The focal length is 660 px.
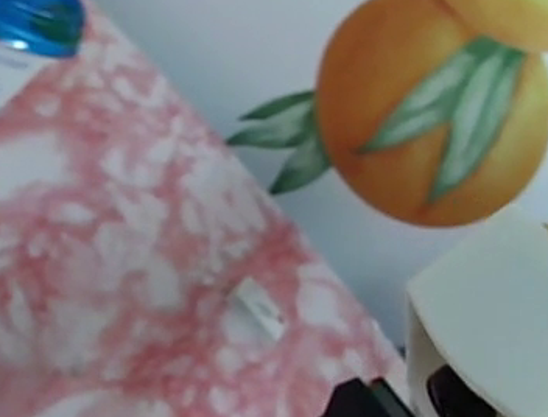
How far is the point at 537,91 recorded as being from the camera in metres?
0.639

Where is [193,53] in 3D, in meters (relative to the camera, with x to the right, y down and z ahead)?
(-0.086, -0.174, 0.729)

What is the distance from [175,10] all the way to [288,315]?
36.0 centimetres

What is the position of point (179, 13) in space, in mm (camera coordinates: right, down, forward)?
(-99, -219, 715)

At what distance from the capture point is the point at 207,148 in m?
0.660

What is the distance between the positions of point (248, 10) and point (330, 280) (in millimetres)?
301

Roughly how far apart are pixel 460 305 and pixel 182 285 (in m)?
0.413

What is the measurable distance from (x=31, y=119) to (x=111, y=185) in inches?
3.25

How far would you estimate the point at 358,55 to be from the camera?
682 mm

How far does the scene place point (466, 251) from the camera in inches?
4.67

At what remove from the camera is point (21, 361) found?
1.172 ft

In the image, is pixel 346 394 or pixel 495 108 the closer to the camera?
pixel 346 394

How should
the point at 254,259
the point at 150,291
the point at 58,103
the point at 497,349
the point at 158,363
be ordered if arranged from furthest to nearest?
the point at 254,259 > the point at 58,103 > the point at 150,291 > the point at 158,363 > the point at 497,349

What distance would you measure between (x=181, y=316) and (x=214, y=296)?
4.8 centimetres

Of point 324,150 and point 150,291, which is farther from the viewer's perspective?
point 324,150

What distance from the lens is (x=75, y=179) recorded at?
1.589 feet

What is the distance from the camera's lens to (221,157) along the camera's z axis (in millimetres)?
668

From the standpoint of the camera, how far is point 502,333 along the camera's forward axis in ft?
0.346

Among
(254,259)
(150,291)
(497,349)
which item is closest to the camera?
(497,349)

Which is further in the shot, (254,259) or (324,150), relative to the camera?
(324,150)

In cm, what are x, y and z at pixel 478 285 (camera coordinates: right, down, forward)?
(3.7, 1.3, 11.3)

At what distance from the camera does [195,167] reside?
2.046 feet

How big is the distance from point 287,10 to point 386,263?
30.5cm
